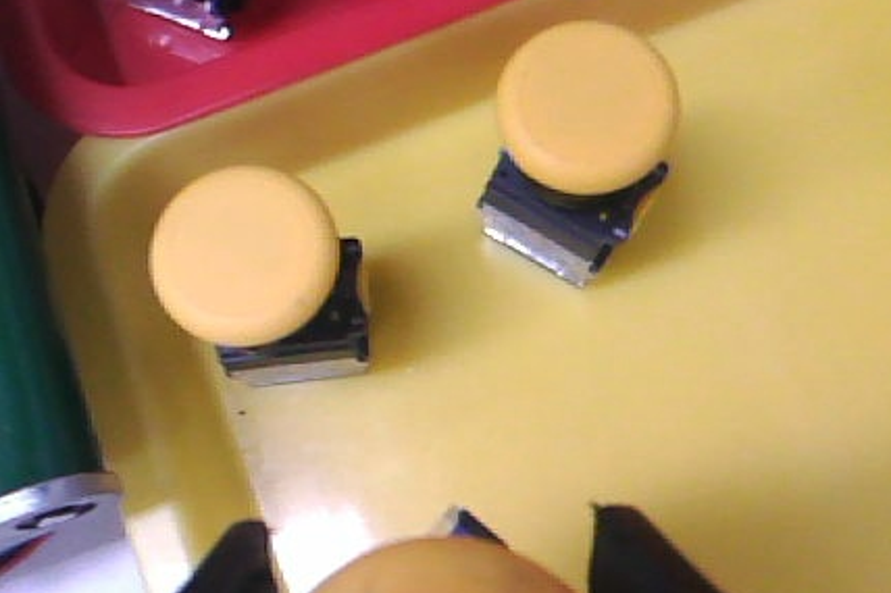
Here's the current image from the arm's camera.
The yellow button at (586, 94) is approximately 3.6 cm in width.
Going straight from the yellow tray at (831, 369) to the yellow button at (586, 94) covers 11.1 cm.
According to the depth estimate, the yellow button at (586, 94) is 21.0 cm from the camera.
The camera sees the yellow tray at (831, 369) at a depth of 26.9 cm.
